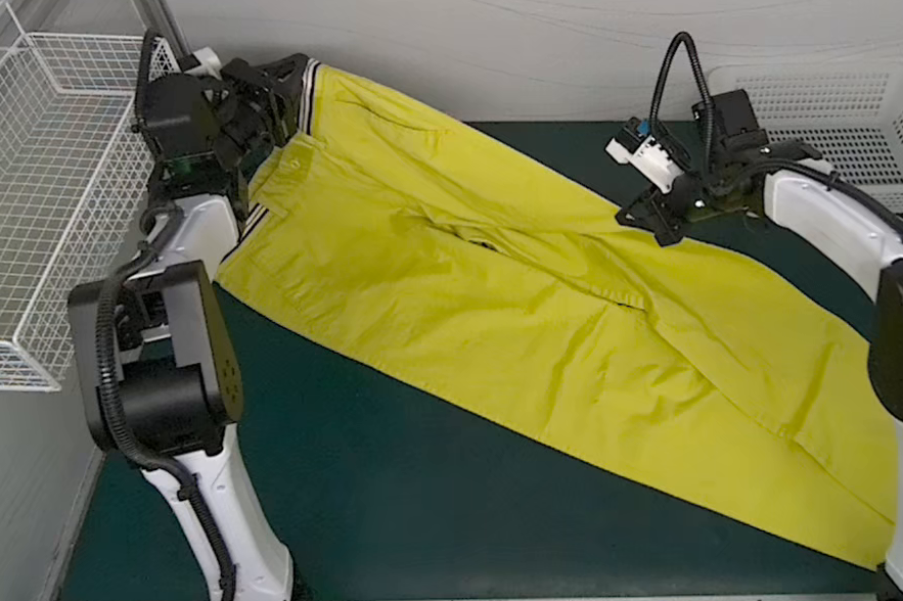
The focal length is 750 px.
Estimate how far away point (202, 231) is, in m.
0.666
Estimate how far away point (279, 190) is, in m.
1.060
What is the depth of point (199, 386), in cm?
54.0
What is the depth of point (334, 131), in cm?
93.7
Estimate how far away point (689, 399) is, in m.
0.936
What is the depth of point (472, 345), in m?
0.984
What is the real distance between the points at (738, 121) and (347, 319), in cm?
56.5
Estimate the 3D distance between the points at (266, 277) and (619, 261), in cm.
49.1
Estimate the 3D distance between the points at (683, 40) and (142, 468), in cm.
63.4
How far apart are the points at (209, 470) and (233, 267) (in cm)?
52.6
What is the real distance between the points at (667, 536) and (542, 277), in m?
0.361
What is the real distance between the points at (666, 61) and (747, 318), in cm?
38.7
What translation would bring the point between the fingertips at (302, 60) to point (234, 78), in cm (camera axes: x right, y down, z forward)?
-4.4, 3.6, -9.3
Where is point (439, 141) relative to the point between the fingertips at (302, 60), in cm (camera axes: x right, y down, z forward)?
16.5, 9.7, 1.3
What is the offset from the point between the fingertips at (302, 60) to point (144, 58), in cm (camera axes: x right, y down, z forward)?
-10.0, 2.9, -17.2
